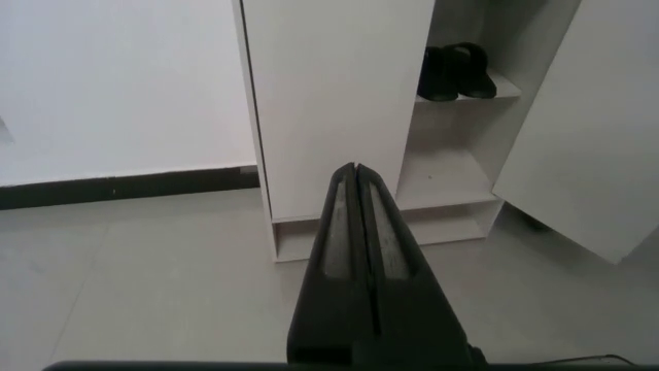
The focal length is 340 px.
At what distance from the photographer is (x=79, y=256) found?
2.464ft

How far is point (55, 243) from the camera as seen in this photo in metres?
0.77

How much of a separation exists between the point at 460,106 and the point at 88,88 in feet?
2.74

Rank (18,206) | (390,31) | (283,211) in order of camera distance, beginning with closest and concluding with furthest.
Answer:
(390,31)
(283,211)
(18,206)

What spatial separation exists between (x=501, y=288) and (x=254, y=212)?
1.955ft

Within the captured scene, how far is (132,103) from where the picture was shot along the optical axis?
2.350 ft

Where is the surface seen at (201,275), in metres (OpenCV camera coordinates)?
(-0.273, 0.186, 0.726)

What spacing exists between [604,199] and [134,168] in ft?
3.21

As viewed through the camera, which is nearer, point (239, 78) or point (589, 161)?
point (589, 161)

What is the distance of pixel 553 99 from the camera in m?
0.56

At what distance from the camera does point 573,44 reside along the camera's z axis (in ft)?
1.66

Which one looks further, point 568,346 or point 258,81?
point 568,346

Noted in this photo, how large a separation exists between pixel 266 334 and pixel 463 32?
2.488 feet

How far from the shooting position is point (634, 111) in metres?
0.49

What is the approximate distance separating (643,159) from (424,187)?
0.36 m

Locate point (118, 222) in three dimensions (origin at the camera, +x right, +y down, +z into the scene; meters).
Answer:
(-0.507, 0.079, 0.814)

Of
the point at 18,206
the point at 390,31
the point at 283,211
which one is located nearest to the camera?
the point at 390,31

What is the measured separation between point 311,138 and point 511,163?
0.41 m

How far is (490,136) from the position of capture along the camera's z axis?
740 mm

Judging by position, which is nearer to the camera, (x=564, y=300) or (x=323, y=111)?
(x=323, y=111)

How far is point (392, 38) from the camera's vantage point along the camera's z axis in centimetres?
44.5

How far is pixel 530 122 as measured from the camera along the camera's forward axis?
1.969 feet

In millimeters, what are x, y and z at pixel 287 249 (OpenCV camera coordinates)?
(-88, 132, 740)
